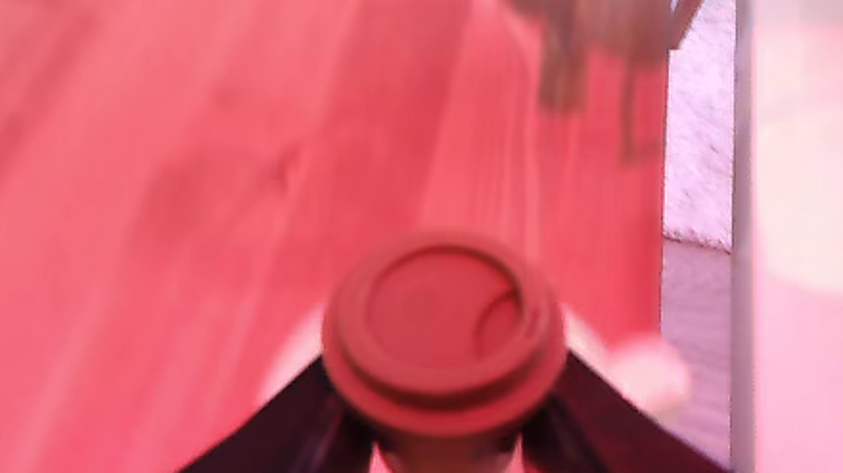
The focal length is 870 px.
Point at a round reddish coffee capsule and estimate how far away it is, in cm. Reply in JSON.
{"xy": [445, 339], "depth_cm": 9.9}
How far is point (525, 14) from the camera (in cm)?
36.9
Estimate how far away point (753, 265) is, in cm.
29.8
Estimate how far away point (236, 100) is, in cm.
32.3
